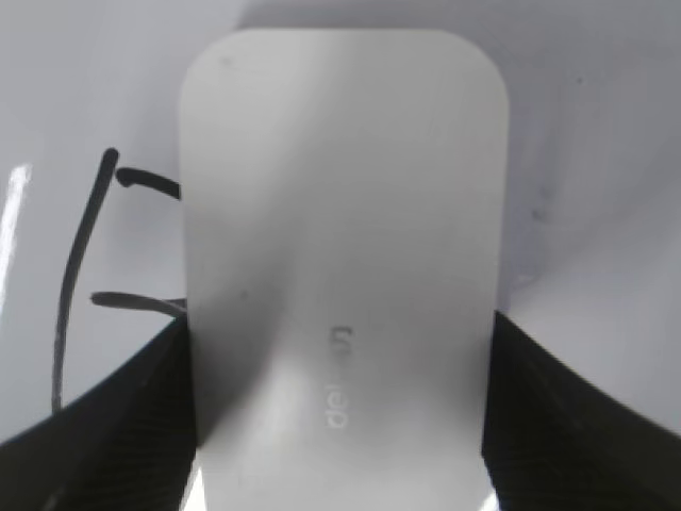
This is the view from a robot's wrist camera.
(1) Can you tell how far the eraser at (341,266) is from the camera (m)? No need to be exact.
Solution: 0.10 metres
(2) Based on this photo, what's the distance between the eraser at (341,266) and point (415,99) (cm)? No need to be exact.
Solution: 3 centimetres
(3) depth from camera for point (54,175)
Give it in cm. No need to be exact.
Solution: 14 centimetres
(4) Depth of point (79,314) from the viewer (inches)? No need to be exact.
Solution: 6 inches
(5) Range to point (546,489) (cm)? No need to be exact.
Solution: 8 centimetres
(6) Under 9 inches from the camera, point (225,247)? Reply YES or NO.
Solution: YES
